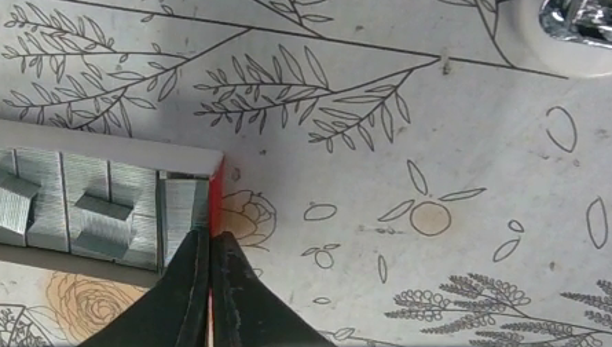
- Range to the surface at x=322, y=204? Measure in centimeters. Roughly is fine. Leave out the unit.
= 15
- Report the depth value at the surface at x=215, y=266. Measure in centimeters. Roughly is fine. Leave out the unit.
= 12
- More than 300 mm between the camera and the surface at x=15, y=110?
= no
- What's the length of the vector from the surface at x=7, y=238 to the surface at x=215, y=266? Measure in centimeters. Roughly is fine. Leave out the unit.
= 7
